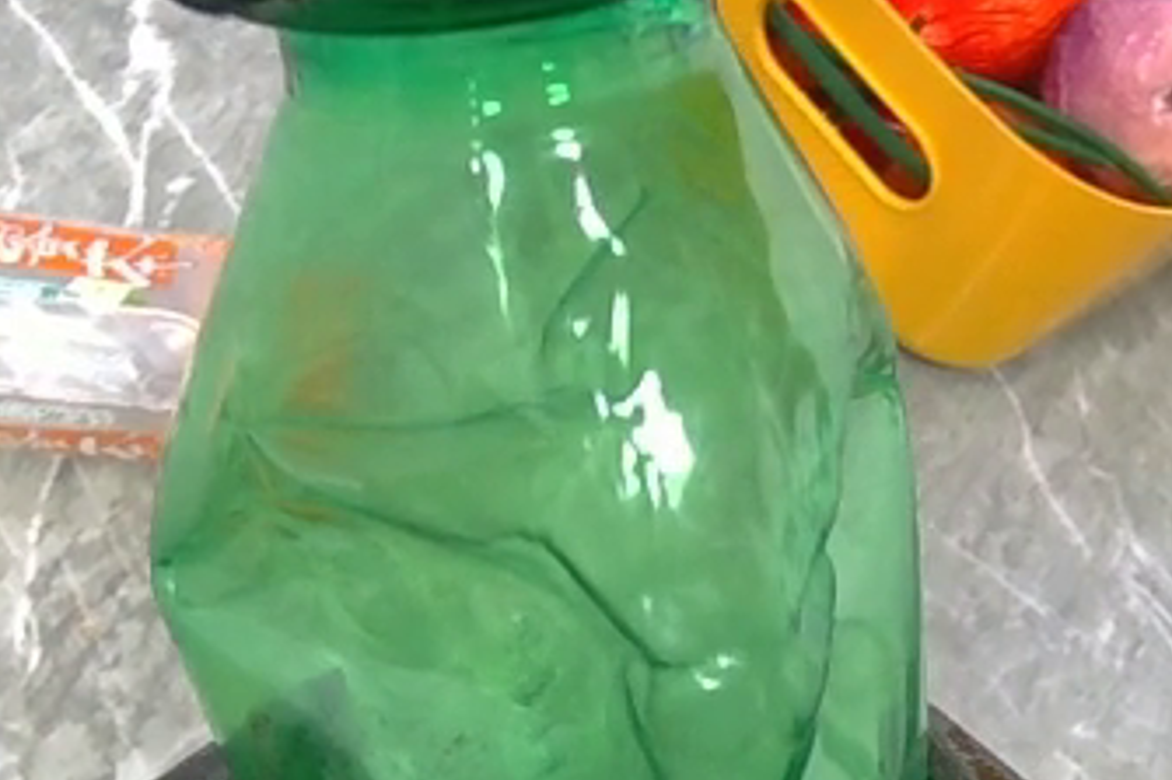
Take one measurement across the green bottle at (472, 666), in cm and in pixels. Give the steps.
Real size ≈ 5.3 cm
Endpoints: (193, 675), (917, 654)
Size in pixels = √((917 - 193)² + (675 - 654)²) = 724 px
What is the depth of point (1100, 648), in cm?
47.7
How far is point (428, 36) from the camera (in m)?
0.074
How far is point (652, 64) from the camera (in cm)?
7.8
